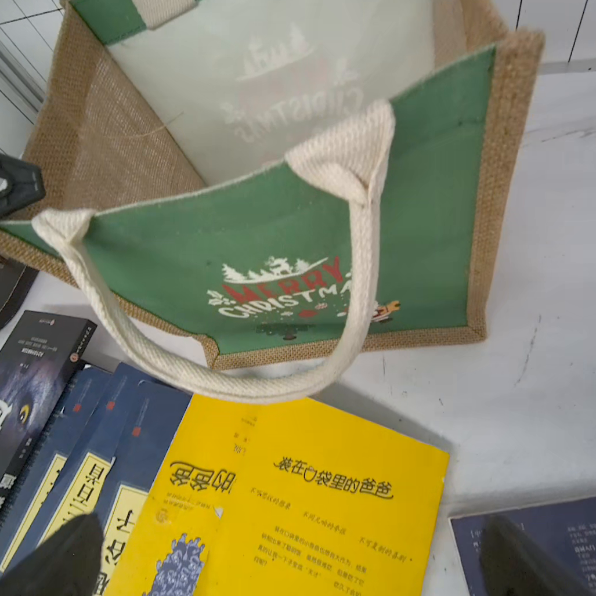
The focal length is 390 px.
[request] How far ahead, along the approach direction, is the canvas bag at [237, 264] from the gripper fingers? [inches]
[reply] Approximately 5.5 in.
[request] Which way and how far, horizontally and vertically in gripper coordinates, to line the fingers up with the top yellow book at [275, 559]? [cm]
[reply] Move 1.1 cm to the left and 17.3 cm down.
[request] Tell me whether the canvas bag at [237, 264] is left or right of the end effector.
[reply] Left for the canvas bag at [237, 264].
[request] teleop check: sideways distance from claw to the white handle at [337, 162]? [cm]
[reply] It's 1.6 cm to the right.
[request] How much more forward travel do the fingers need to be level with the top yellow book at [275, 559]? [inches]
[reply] 4.2 in in the pointing direction.
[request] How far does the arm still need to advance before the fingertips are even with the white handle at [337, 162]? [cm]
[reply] Approx. 8.5 cm.
